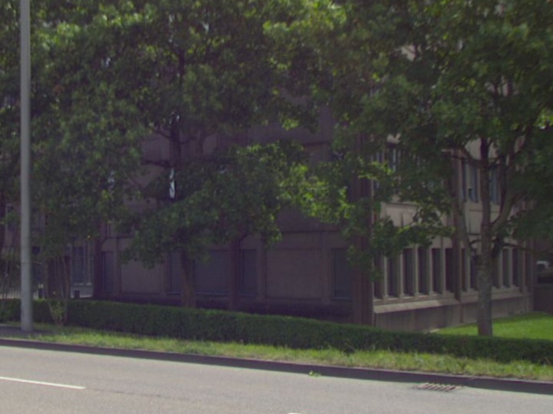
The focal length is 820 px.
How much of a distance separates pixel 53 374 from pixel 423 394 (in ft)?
17.0

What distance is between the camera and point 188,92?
759 inches

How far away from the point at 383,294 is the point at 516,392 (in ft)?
60.5

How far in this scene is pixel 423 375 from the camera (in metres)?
11.3

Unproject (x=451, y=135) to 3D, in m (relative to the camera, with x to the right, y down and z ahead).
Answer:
(3.47, -1.40, 17.68)

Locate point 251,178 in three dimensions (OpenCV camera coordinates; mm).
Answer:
(-636, -662, 19940)

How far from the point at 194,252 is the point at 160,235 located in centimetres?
91

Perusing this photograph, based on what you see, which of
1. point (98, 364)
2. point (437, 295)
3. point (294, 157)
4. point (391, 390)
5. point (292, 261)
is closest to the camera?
point (391, 390)

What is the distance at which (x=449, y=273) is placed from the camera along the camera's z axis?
112 feet

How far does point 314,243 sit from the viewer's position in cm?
2917

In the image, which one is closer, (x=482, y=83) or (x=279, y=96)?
(x=482, y=83)

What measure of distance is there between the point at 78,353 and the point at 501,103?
9156mm

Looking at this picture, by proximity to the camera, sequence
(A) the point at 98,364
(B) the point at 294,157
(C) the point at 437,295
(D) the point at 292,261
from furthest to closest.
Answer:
(C) the point at 437,295 → (D) the point at 292,261 → (B) the point at 294,157 → (A) the point at 98,364

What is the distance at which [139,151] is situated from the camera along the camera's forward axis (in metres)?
19.1

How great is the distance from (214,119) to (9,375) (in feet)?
38.9

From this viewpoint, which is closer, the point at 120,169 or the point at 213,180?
the point at 120,169

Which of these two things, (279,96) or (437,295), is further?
(437,295)

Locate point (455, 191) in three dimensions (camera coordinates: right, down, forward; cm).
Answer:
(381, -31, 1896)

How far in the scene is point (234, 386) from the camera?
35.1 ft

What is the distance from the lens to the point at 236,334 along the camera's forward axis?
20.2m

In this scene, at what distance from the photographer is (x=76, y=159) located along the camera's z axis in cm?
1896

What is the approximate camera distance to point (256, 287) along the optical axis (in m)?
30.5

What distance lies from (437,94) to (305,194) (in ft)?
22.1
